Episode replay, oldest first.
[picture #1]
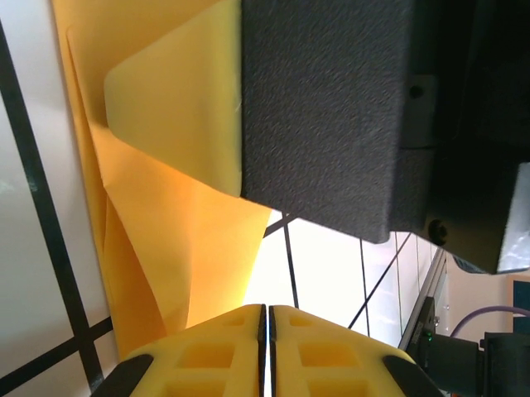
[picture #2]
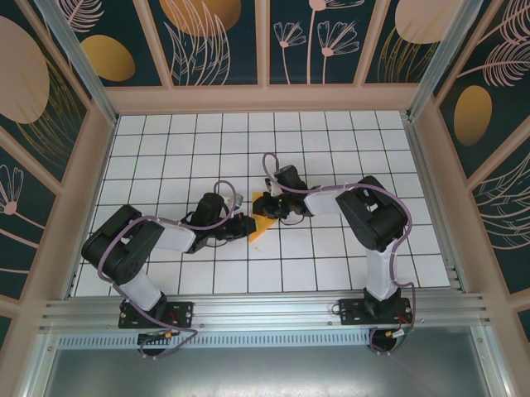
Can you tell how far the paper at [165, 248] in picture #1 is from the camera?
10.3 centimetres
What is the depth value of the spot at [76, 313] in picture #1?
8.2 centimetres
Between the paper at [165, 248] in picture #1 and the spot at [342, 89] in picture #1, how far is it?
7.2 centimetres
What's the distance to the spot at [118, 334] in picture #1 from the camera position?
9.1 centimetres
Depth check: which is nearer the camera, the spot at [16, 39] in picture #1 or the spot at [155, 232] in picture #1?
the spot at [16, 39] in picture #1
